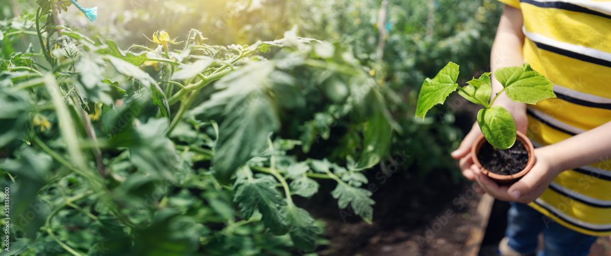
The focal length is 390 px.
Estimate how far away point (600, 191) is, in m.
0.614
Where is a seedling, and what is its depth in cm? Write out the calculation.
Position in the image: (481, 95)
Opposite edges: (418, 95), (555, 96)
Size in the image = sqrt((555 - 418)^2 + (96 - 95)^2) = 137 px
Real size: about 15.0 cm
Distance from the camera = focal length * real size / size in the image = 390 * 15.0 / 137 = 42.7 cm
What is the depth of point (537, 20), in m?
0.567
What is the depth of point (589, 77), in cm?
54.2
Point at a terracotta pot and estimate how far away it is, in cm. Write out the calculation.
Position in the image: (505, 177)
Opposite edges: (473, 160), (535, 159)
Size in the image = sqrt((535 - 473)^2 + (160 - 159)^2) = 62 px
Real size: about 8.7 cm
Distance from the camera = focal length * real size / size in the image = 390 * 8.7 / 62 = 54.7 cm
